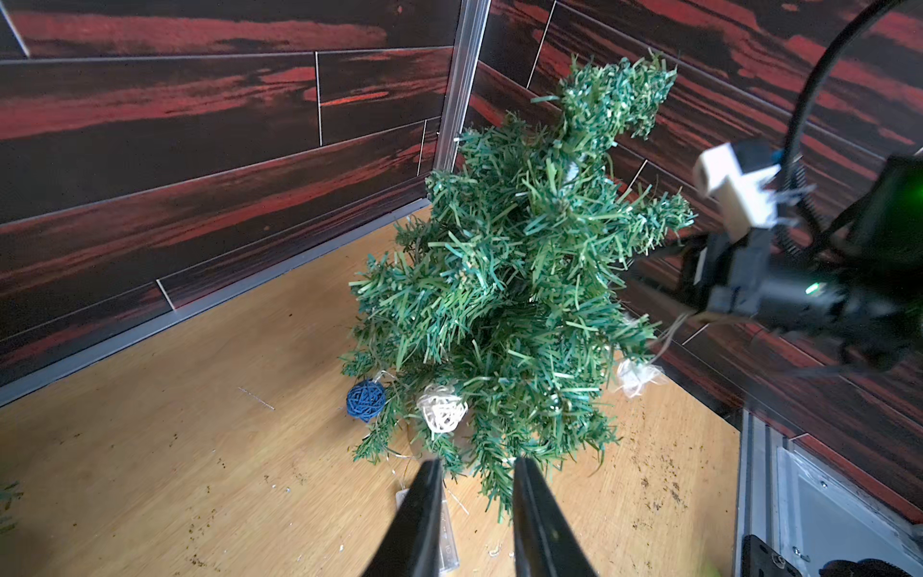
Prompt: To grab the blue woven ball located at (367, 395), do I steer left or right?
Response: Left!

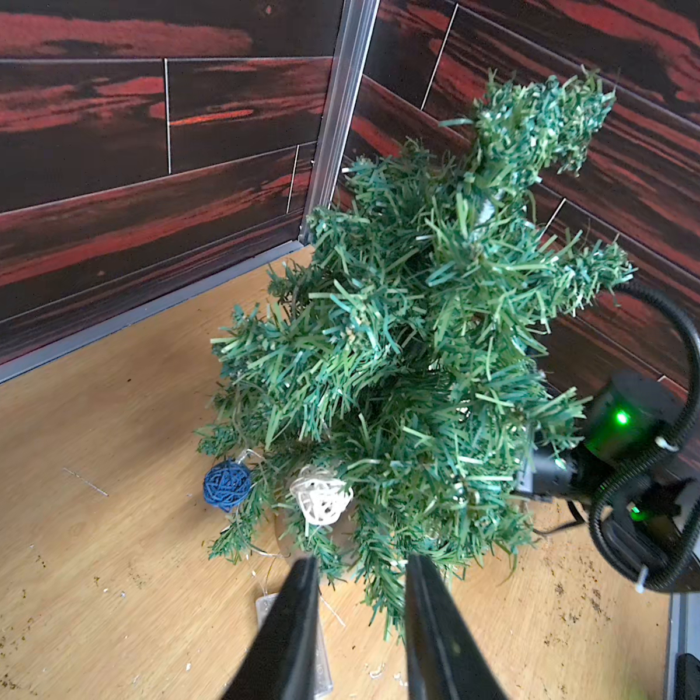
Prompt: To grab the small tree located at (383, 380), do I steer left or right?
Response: Right!

